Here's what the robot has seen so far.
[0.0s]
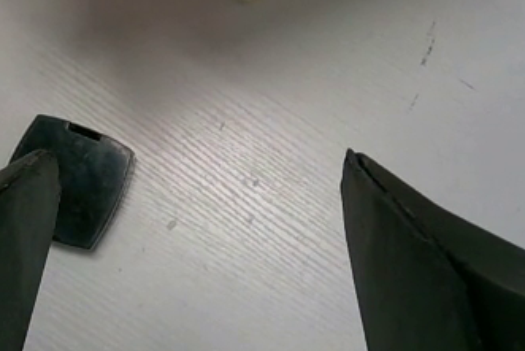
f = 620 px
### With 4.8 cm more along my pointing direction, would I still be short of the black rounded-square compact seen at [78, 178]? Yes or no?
yes

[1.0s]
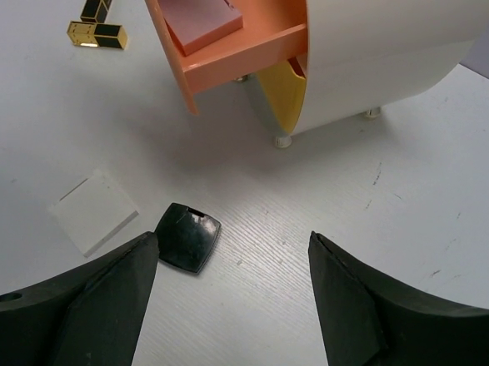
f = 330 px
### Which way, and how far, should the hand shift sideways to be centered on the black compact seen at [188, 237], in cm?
left 5.9 cm

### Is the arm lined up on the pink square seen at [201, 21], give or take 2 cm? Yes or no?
no

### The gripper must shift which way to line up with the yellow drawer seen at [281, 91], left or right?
right

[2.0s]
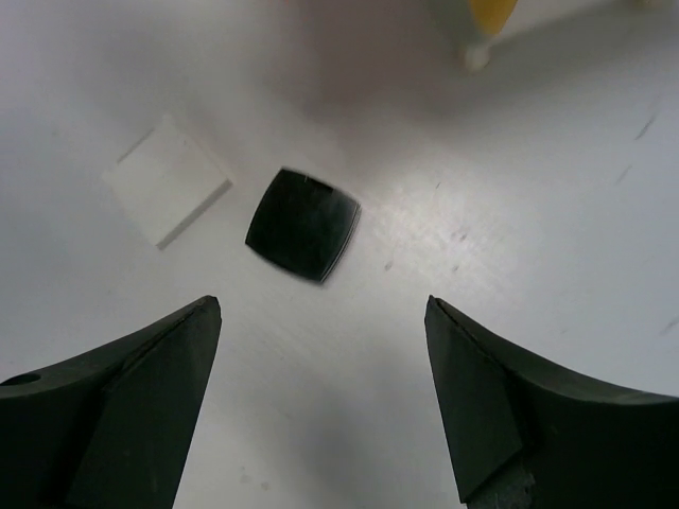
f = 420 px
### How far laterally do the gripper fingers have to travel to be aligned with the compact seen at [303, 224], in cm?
left 1.9 cm

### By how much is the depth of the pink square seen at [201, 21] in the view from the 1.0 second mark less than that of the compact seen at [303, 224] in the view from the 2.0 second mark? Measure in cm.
4.6 cm

